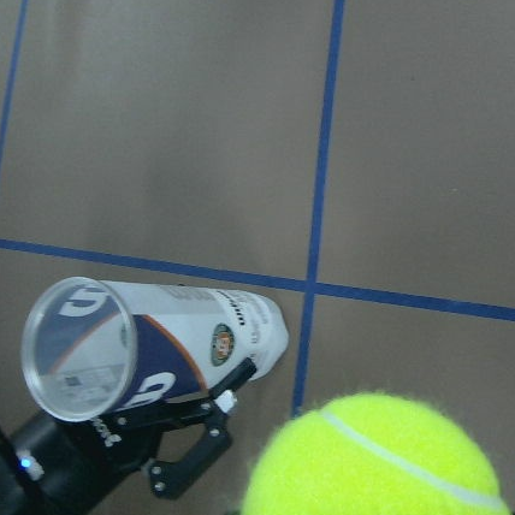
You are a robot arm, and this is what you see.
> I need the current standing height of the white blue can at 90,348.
Its top is 212 millimeters up.
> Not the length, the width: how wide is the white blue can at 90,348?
Approximately 67 millimeters.
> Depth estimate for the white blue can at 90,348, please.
It's about 345 millimeters away.
